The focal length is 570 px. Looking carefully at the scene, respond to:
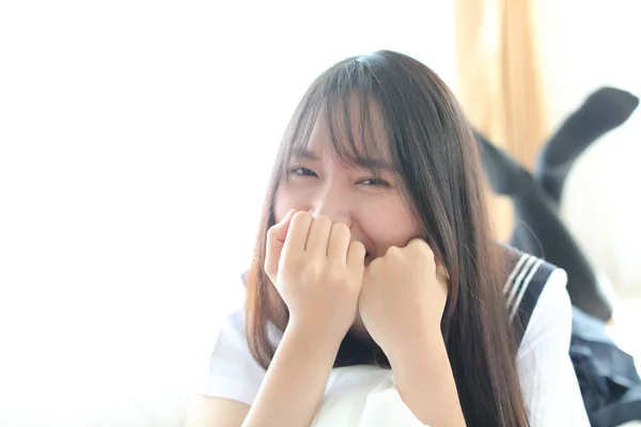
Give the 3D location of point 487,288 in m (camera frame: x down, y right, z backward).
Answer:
(0.10, 0.22, -0.74)

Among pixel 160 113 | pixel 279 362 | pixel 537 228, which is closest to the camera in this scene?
pixel 279 362

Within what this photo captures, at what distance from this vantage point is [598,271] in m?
1.27

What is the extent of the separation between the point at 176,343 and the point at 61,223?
23 centimetres

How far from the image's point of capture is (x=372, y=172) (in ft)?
2.14

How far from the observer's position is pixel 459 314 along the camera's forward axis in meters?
0.75

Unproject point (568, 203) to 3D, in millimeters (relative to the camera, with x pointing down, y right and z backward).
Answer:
(-26, 641, -1463)

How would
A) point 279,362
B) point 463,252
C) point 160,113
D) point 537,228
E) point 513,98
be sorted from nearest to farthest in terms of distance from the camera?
1. point 279,362
2. point 463,252
3. point 160,113
4. point 537,228
5. point 513,98

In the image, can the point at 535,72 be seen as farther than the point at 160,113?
Yes

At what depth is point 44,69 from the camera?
2.52 feet

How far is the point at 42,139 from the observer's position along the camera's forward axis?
0.76 m

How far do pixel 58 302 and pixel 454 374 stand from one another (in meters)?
0.53

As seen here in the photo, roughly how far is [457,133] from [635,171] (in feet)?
2.99

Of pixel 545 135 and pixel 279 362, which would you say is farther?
pixel 545 135

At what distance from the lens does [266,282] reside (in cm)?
78

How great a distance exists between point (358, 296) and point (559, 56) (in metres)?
1.10

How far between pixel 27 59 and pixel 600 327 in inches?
39.5

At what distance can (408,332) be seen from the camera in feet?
1.94

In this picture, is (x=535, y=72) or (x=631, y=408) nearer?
(x=631, y=408)

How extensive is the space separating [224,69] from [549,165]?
27.4 inches

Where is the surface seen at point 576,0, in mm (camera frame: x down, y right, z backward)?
(-530, 636, -1408)

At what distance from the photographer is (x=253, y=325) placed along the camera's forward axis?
779mm

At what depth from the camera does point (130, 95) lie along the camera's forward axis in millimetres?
828
